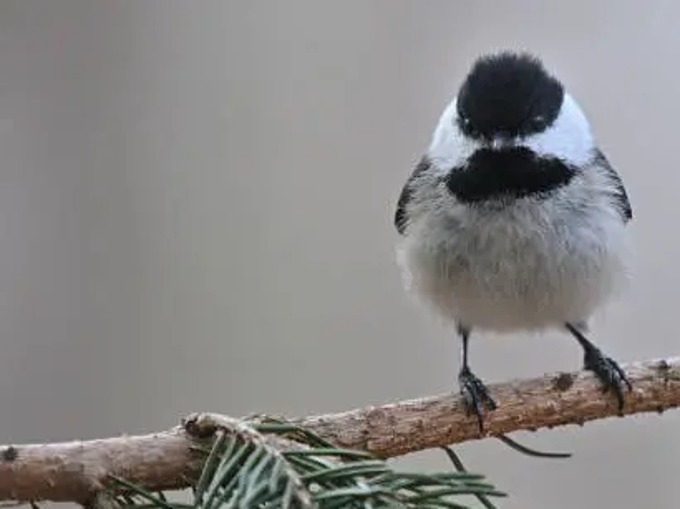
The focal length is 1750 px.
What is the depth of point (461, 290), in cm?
42.8
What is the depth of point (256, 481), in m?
0.267
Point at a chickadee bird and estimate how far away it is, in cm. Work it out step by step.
Location: (514, 218)
Edge pixels: (481, 426), (498, 55)
Span in pixels = √((498 − 481)² + (426 − 55)²) = 371 px
Physical span ≈ 9.1 cm
Depth = focal length × physical span ÷ span in pixels = 1750 × 9.1 ÷ 371 = 42.9 cm
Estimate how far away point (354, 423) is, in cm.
31.3
